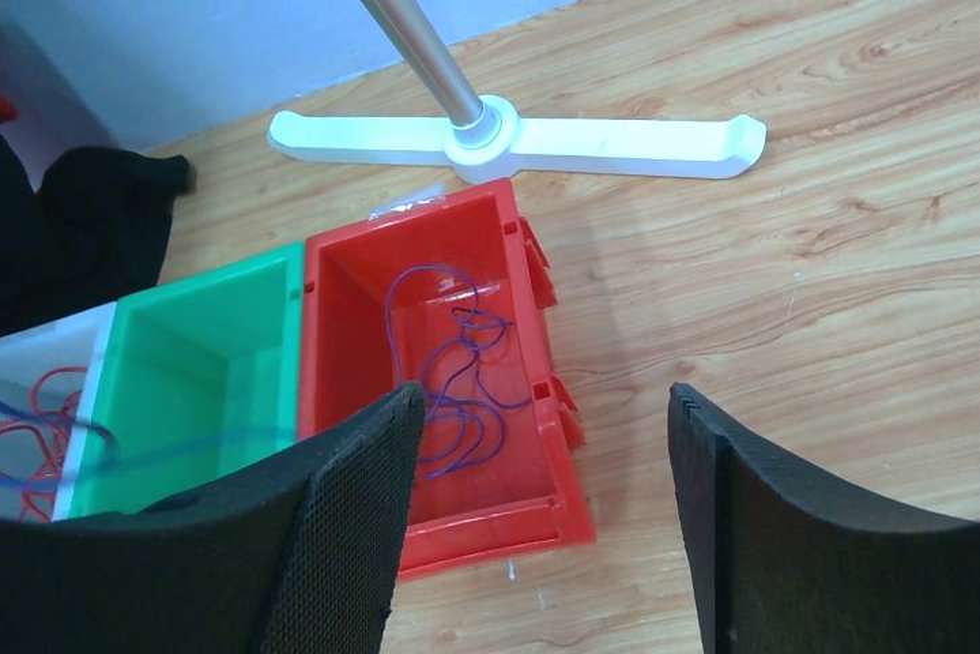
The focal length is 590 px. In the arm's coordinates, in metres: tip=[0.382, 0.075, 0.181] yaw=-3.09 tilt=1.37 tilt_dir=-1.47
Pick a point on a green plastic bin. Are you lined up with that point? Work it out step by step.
Green plastic bin: at (200, 367)
Going straight down, the gripper lands at: (641, 519)
Error right in the image ≈ -0.271 m
Error up in the image ≈ 0.098 m
Image right, in the arm's axes = (cos(yaw), sin(yaw)) = (cos(-3.09), sin(-3.09)) = (-0.999, -0.052)
Image up, in the arm's axes = (-sin(yaw), cos(yaw)) = (0.052, -0.999)
Move = error right × image right + error up × image up = -0.271 × (-0.999, -0.052) + 0.098 × (0.052, -0.999) = (0.276, -0.084) m
Goal = tip + move = (0.382, 0.075) + (0.276, -0.084) = (0.658, -0.009) m
Distance to move = √(0.276² + (-0.084)²) = 0.288 m
Lined up (within 0.02 m)? 0.288 ≥ 0.02, so no
